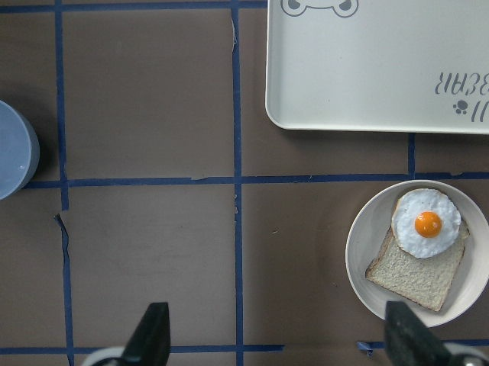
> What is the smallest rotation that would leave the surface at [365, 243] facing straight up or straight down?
12°.
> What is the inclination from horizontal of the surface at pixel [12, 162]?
2°.
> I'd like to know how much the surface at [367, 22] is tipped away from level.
0°.
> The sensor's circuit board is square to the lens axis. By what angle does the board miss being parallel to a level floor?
3°.
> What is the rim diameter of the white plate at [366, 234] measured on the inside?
19.4 centimetres.
